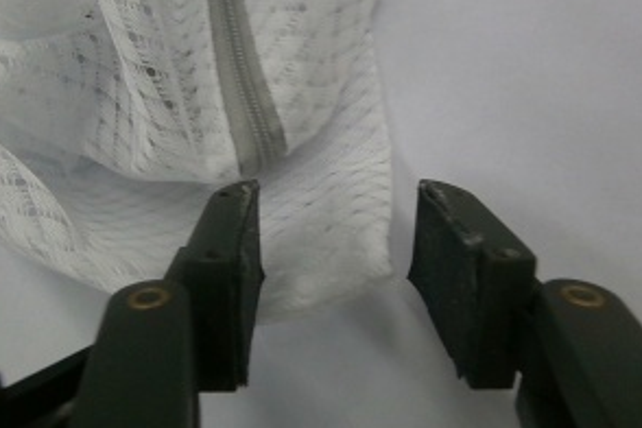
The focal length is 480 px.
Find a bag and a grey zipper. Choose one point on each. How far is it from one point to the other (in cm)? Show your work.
Bag: pixel (330, 228), depth ~ 10.9 cm
Grey zipper: pixel (245, 97), depth ~ 13.1 cm
Difference in the image plane ~ 4.2 cm
Depth difference = 13.1 - 10.9 = 2.2 cm
Distance = sqrt(difference in the image plane**2 + depth difference**2) = sqrt(4.2**2 + 2.2**2) = 4.7 cm
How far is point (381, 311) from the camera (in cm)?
11.3
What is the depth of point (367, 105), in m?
0.13
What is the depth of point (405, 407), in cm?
10.8
